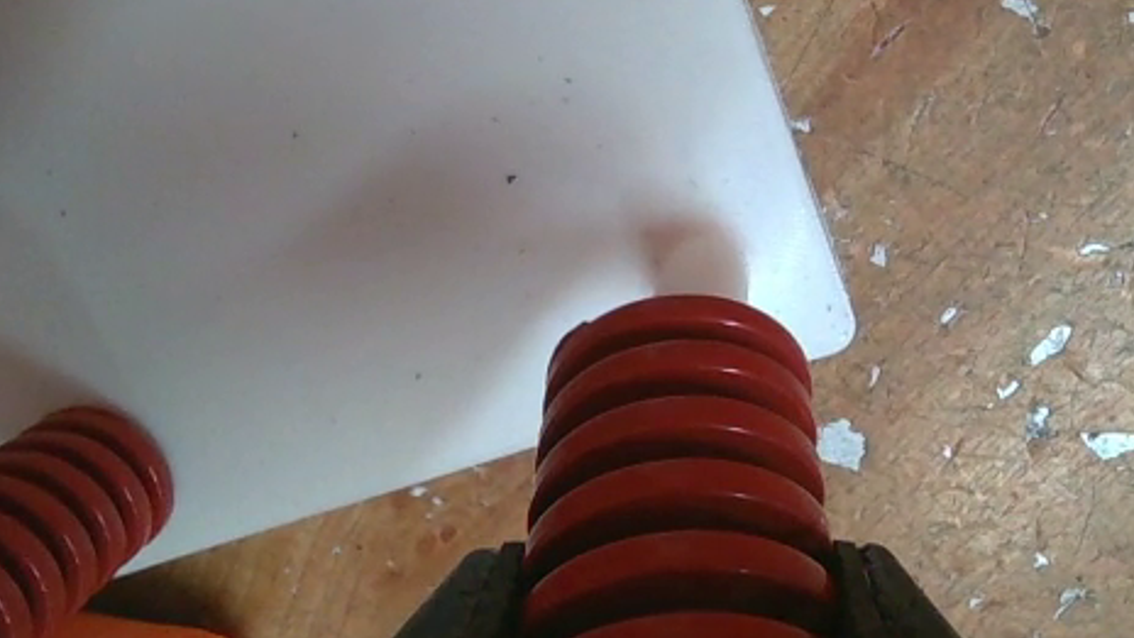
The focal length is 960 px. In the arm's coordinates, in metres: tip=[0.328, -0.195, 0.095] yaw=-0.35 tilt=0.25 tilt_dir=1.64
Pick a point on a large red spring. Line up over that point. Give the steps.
Large red spring: pixel (6, 546)
Where the gripper would land: (678, 588)
Error right in the picture ≈ -0.105 m
Error up in the picture ≈ -0.019 m (measured parallel to the ground, though from here the point appears above the landing spot)
Picture right, in the arm's axes = (cos(yaw), sin(yaw)) = (cos(-0.35), sin(-0.35)) = (0.939, -0.343)
Picture up, in the arm's axes = (-sin(yaw), cos(yaw)) = (0.343, 0.939)
Move = error right × picture right + error up × picture up = -0.105 × (0.939, -0.343) + (-0.019) × (0.343, 0.939) = (-0.105, 0.018) m
Target = tip + move = (0.328, -0.195) + (-0.105, 0.018) = (0.223, -0.177) m
Length of the move = √((-0.105)² + 0.018²) = 0.107 m
Already lined up (within 0.02 m)? 0.107 ≥ 0.02, so no
